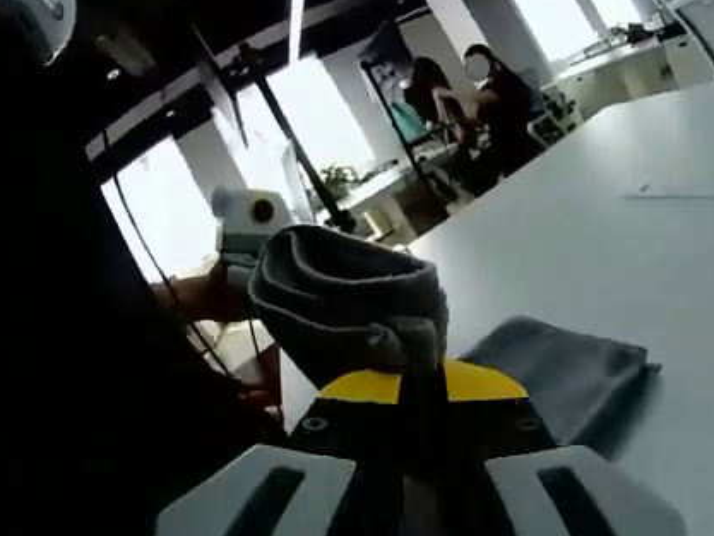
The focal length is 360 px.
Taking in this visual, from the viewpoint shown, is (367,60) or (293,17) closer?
(367,60)

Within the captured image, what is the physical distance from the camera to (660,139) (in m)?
0.478

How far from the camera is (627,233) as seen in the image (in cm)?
35.2

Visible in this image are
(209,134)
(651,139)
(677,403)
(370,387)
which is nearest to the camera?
(370,387)

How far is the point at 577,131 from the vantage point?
86.6 cm

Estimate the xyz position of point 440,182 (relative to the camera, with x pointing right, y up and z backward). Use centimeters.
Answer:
(56.4, 57.4, -235.5)

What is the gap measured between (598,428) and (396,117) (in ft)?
6.599

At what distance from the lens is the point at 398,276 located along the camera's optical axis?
134mm

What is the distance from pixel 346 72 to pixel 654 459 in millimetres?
5076

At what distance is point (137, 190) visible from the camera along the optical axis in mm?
4099

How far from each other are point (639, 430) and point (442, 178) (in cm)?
229.1

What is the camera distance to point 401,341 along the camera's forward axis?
0.122 metres

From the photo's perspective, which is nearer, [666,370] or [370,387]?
[370,387]

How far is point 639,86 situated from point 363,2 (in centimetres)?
338.2

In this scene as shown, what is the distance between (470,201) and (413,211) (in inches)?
25.70

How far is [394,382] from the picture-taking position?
0.108m

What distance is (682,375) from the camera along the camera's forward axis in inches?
6.59

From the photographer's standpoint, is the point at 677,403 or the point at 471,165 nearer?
the point at 677,403

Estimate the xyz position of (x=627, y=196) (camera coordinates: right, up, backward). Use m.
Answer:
(0.393, 0.090, -0.417)

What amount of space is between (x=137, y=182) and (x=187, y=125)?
100.9cm

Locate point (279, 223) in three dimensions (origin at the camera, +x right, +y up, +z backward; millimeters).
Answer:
(-77, 42, -354)

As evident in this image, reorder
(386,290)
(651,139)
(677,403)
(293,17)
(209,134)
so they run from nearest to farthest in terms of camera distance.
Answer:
(386,290)
(677,403)
(651,139)
(293,17)
(209,134)

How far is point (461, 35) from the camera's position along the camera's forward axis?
3.728m
